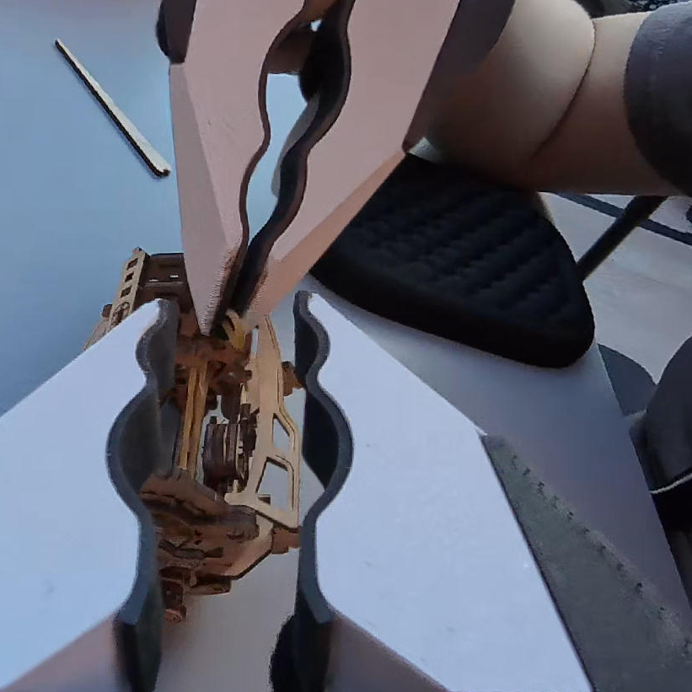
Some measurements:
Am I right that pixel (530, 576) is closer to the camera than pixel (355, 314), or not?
Yes.
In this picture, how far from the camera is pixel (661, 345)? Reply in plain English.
Somewhere near 1999 millimeters.
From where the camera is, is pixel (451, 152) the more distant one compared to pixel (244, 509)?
Yes.
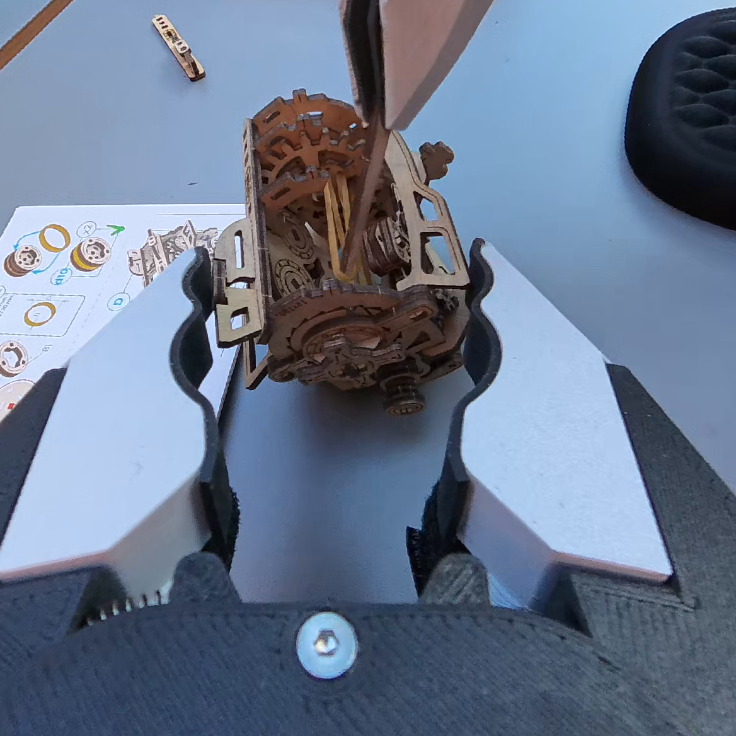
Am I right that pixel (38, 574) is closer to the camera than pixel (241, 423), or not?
Yes.
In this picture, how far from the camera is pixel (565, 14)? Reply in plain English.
Somewhere near 260 millimeters.
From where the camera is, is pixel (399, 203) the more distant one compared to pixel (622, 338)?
No.
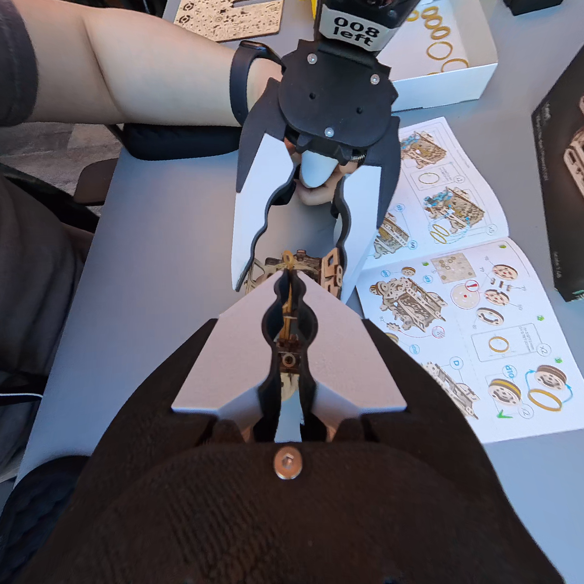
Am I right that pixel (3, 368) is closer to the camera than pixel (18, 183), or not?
Yes.
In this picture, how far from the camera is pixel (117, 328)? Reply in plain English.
Somewhere near 257 millimeters.
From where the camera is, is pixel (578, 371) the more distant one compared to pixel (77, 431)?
No.
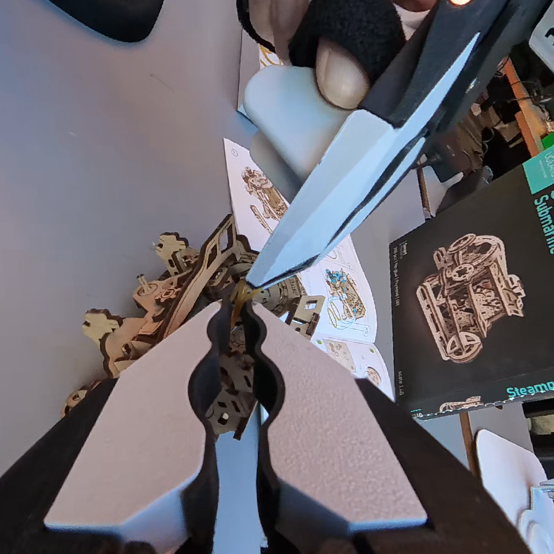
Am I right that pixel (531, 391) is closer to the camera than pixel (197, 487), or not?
No.
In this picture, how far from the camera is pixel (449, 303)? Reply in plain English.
Somewhere near 342 millimeters.
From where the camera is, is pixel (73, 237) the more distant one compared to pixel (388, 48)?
Yes.
